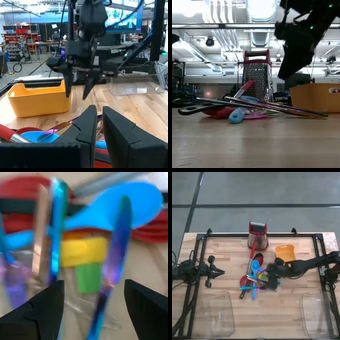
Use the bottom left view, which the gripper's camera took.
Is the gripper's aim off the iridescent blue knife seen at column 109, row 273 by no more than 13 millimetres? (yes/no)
No
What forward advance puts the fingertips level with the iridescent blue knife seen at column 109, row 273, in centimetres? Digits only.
7.0
